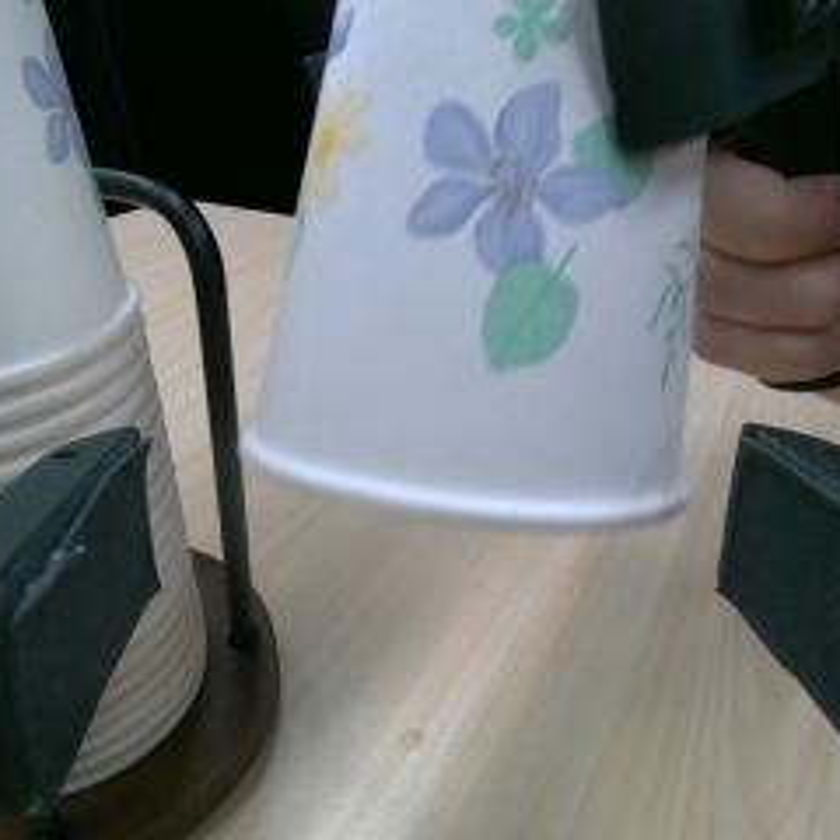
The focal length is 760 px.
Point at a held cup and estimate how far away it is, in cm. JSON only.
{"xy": [498, 299], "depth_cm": 9.2}
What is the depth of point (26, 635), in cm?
6.5
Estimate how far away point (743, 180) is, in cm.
16.2
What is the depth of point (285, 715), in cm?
19.8
